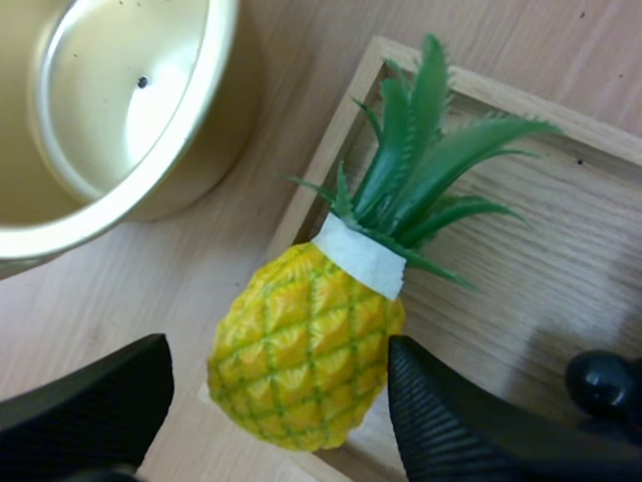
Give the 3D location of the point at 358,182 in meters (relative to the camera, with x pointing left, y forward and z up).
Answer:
(-0.015, 0.162, 0.026)

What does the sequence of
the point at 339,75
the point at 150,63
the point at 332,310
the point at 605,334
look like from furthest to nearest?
the point at 150,63 > the point at 339,75 > the point at 605,334 > the point at 332,310

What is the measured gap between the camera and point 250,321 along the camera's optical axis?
0.348ft

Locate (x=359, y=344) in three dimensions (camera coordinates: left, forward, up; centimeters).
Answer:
(-1.0, 10.5, -2.7)

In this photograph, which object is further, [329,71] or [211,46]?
[329,71]

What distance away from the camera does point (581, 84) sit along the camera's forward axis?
14.9cm

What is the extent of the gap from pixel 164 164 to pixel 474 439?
0.338ft

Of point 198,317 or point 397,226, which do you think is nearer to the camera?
point 397,226

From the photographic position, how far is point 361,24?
17.0 centimetres

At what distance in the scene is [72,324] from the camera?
207mm

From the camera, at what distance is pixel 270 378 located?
10.2cm

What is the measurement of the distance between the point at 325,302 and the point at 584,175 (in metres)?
0.110

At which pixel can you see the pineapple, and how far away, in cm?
[306,352], 10.1 cm

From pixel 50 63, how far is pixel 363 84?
17.2cm

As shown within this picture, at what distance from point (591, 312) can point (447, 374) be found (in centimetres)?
8.8

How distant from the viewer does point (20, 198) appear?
0.567ft

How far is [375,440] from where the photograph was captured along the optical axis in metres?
0.159

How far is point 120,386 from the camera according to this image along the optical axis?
0.288ft
